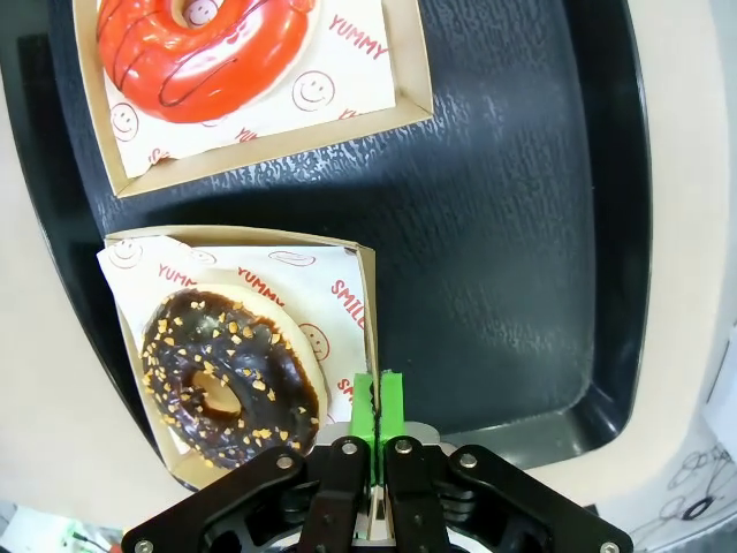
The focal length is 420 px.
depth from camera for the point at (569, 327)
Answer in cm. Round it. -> 20
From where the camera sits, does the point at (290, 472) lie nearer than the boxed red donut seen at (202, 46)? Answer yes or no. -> Yes
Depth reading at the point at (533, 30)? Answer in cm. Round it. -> 15
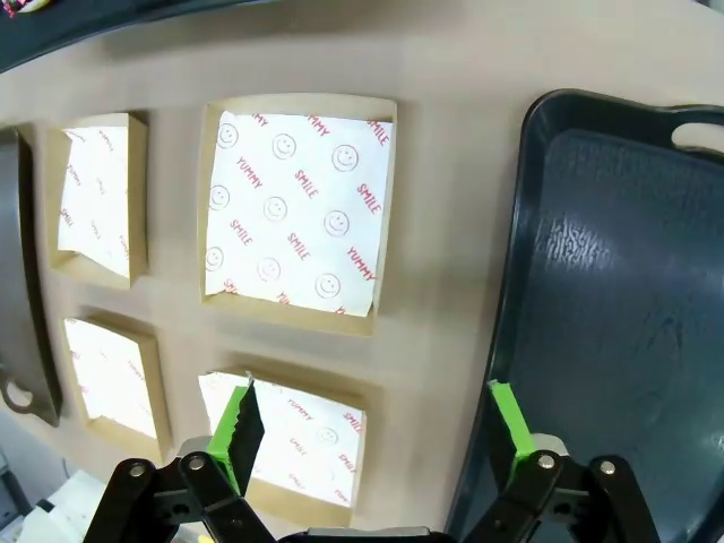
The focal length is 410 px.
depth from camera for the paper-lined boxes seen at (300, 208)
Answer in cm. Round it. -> 27
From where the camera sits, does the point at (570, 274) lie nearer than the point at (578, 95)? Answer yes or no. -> No
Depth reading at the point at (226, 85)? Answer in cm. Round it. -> 26
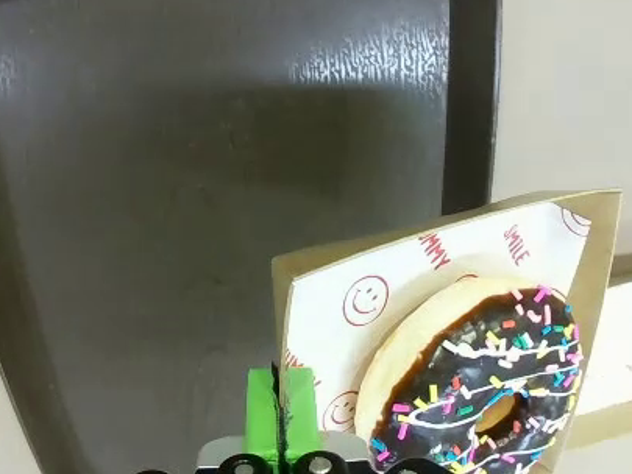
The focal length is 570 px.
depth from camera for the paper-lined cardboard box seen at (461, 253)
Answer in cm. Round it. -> 17
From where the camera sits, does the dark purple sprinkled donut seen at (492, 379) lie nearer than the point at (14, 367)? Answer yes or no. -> Yes
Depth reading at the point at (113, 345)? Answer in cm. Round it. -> 34
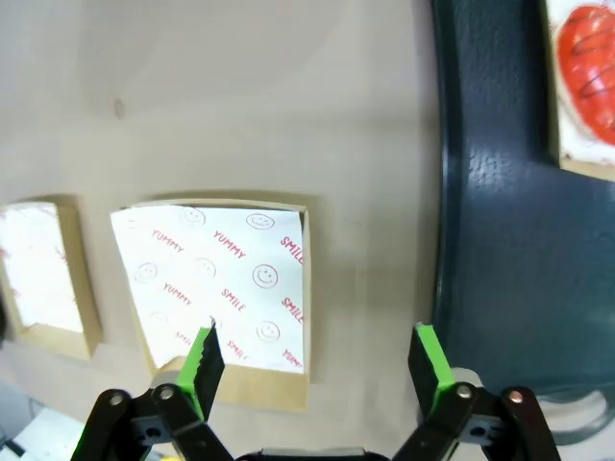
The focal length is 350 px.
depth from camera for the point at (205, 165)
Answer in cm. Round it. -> 22
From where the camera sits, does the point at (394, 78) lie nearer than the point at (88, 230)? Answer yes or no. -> Yes
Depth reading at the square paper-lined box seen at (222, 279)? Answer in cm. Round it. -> 24
